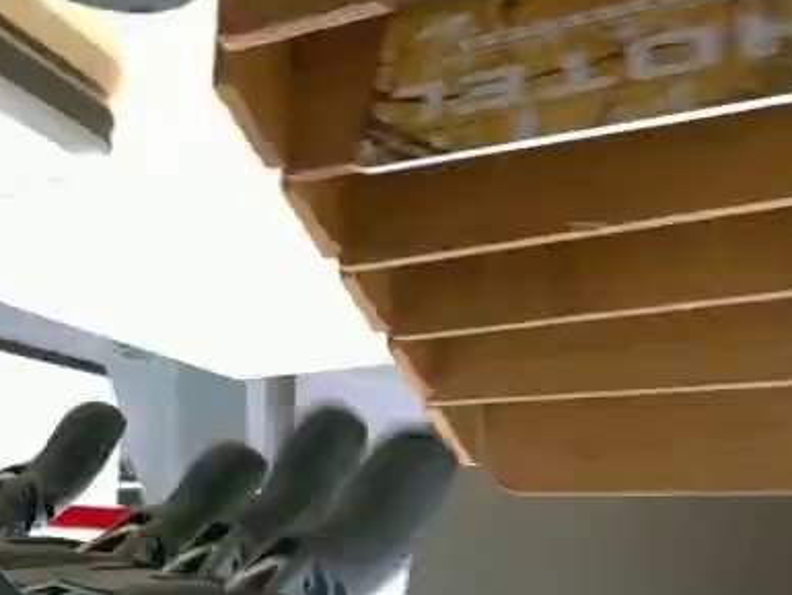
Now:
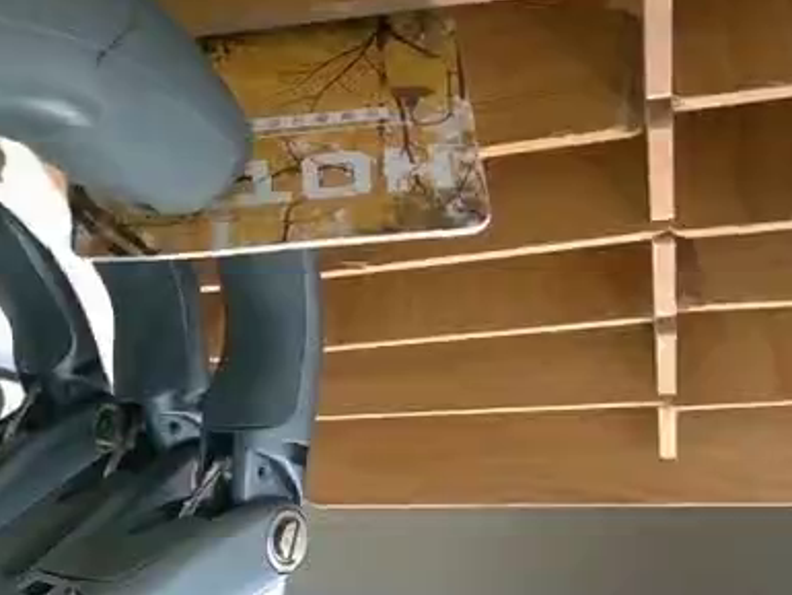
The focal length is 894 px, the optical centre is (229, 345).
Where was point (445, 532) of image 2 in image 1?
[584, 517]
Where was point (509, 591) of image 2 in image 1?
[661, 583]
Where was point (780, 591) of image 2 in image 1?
out of view
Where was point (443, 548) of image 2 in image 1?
[583, 535]
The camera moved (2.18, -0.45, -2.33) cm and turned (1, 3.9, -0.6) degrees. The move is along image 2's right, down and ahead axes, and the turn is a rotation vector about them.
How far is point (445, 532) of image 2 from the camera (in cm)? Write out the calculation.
Same point in image 1: (584, 517)
Lens distortion: small
Without the rotation = (584, 517) rotated by (-1, -3.9, 0.6) degrees = (515, 532)
Disparity in x = 515 − 445 = 70 px
Pixels from centre = 515 − 229 = 286 px
Depth = (focal length × move right − pixels from centre × move ahead) ÷ disparity = (894 × 2.18 − 286 × (-2.33)) ÷ 70 = (1948.92 − (-666.38)) ÷ 70 = 2615.3 ÷ 70 = 37.4 cm
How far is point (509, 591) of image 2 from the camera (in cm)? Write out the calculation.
Same point in image 1: (661, 583)
Lens distortion: small
Without the rotation = (661, 583) rotated by (-1, -3.9, 0.6) degrees = (588, 597)
Disparity in x = 588 − 509 = 79 px
Pixels from centre = 588 − 229 = 359 px
Depth = (focal length × move right − pixels from centre × move ahead) ÷ disparity = (894 × 2.18 − 359 × (-2.33)) ÷ 79 = (1948.92 − (-836.47)) ÷ 79 = 2785.39 ÷ 79 = 35.3 cm
